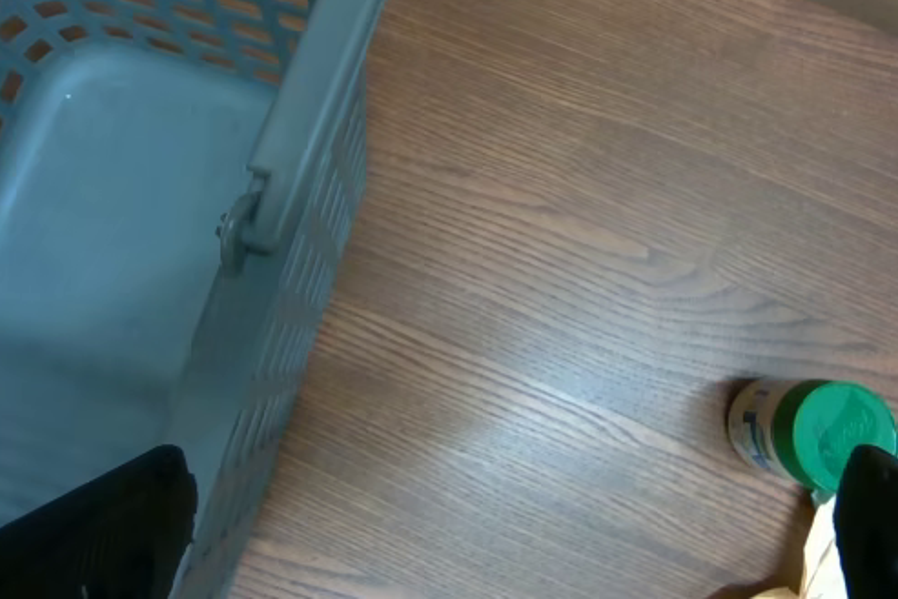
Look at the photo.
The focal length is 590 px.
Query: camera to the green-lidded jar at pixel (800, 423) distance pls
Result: 290 millimeters.
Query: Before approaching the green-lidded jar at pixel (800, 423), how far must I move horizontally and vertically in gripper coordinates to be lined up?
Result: Right by 156 millimeters, down by 122 millimeters.
